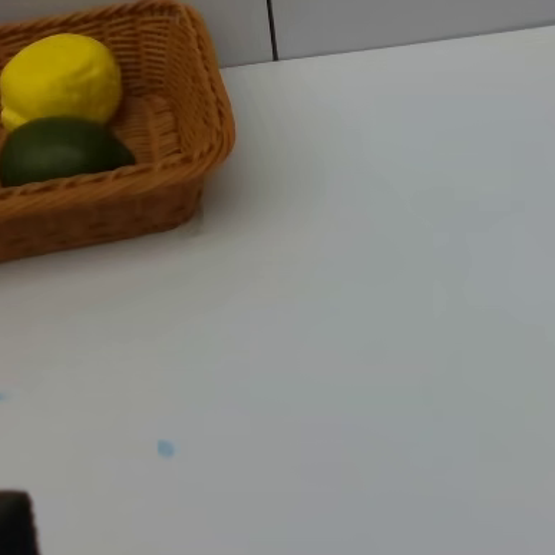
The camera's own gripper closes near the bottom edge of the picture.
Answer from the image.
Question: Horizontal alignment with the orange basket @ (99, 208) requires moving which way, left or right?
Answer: Left!

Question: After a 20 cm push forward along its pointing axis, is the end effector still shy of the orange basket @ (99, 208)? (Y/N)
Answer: Y

